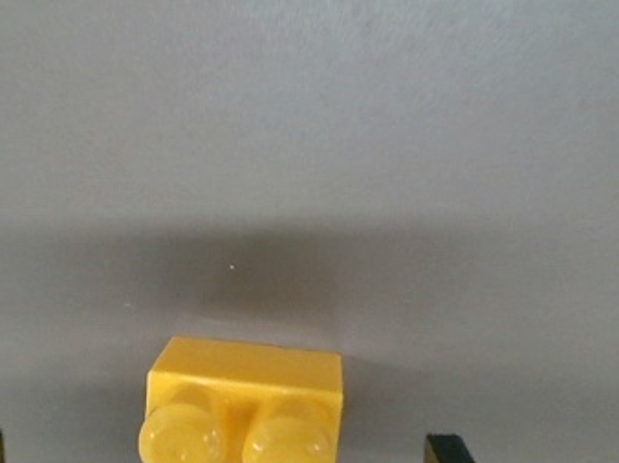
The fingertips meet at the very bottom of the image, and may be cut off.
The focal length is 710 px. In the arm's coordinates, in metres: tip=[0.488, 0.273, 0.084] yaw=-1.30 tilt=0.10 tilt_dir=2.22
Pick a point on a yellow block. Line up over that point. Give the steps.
Yellow block: pixel (253, 409)
Spot straight below the gripper: (257, 323)
Error right in the image ≈ 0.002 m
Error up in the image ≈ -0.015 m
Image right, in the arm's axes = (cos(yaw), sin(yaw)) = (cos(-1.30), sin(-1.30)) = (0.267, -0.964)
Image up, in the arm's axes = (-sin(yaw), cos(yaw)) = (0.964, 0.267)
Move = error right × image right + error up × image up = 0.002 × (0.267, -0.964) + (-0.015) × (0.964, 0.267) = (-0.014, -0.006) m
New position = tip + move = (0.488, 0.273) + (-0.014, -0.006) = (0.474, 0.267) m
Length of the move = √((-0.014)² + (-0.006)²) = 0.015 m
Lined up to begin with (within 0.02 m)? 0.015 < 0.02, so yes
